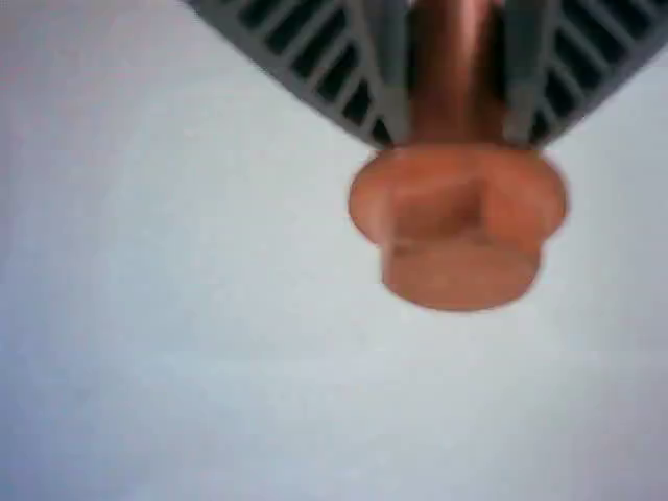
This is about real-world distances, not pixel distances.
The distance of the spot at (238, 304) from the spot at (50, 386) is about 9.7 centimeters.
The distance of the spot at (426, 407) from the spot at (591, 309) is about 8.1 centimeters.
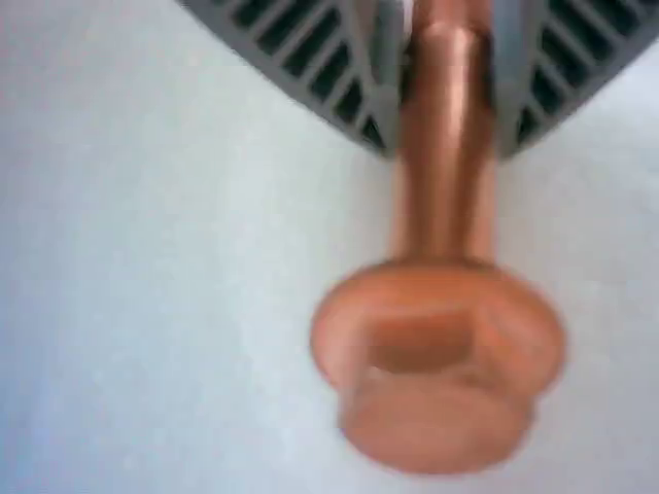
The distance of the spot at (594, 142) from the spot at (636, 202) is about 1.9 centimeters.
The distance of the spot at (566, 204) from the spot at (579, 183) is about 0.5 centimeters.
